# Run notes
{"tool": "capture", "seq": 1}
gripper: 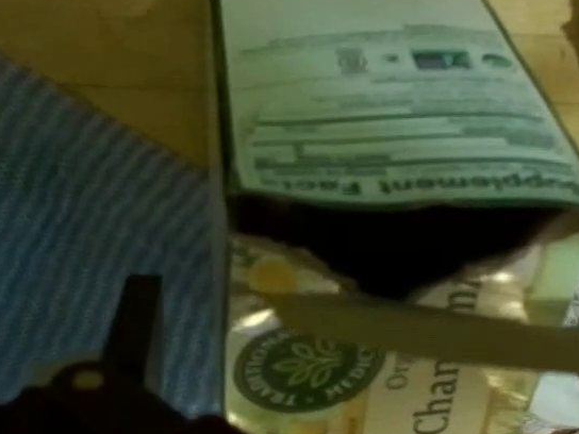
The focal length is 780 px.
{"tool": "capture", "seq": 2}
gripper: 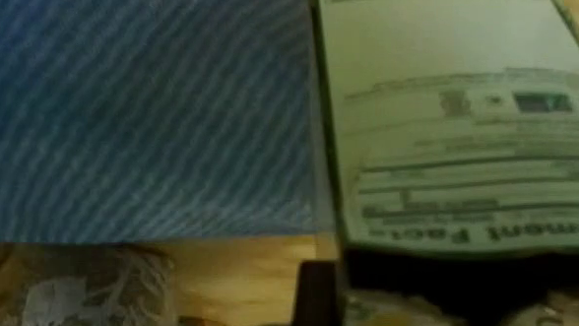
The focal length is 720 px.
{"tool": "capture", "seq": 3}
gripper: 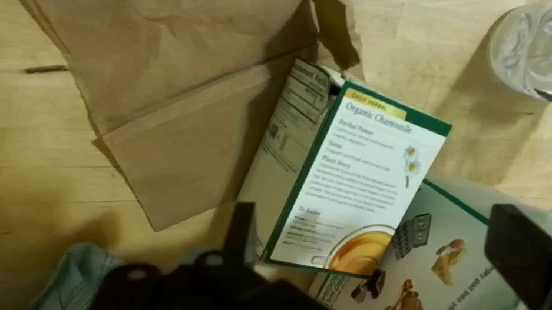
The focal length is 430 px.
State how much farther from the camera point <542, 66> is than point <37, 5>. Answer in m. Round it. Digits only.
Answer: 0.09
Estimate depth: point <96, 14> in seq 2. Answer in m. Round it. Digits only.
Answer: 0.27
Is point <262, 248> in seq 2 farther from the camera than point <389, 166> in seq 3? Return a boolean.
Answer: True
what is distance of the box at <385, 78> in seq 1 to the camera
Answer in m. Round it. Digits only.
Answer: 0.14
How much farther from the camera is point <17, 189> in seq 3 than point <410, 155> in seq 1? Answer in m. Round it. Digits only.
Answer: 0.13
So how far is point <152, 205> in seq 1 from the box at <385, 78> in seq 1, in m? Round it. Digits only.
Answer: 0.14
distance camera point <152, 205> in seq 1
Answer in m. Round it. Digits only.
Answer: 0.26
